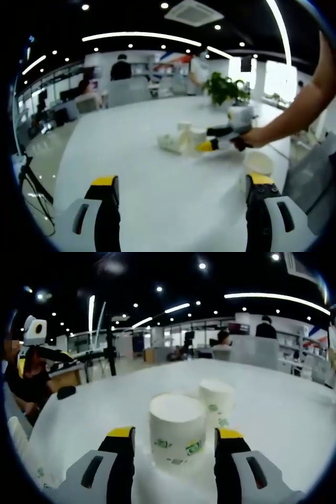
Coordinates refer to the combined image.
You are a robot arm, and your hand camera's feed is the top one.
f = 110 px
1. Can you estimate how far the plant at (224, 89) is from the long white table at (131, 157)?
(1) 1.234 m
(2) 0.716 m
2
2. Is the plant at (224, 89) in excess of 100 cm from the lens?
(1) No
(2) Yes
1
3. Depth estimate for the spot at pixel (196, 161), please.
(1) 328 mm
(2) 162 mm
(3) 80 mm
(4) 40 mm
1
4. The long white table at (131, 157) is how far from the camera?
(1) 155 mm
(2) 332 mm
2
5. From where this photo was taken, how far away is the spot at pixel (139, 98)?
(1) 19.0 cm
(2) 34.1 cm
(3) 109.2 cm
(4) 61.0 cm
3
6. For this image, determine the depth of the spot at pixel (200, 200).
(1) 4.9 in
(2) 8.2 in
2
